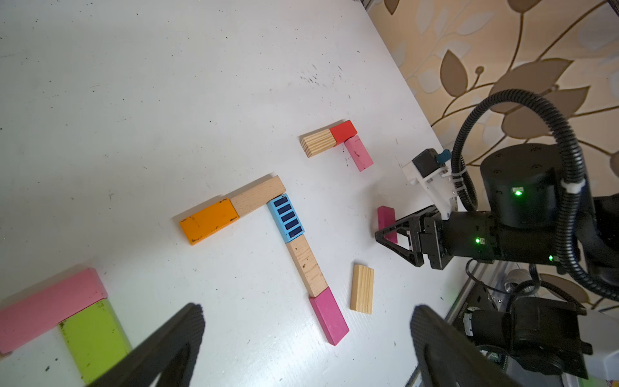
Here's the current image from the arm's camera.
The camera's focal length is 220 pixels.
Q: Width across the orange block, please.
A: 28 millimeters
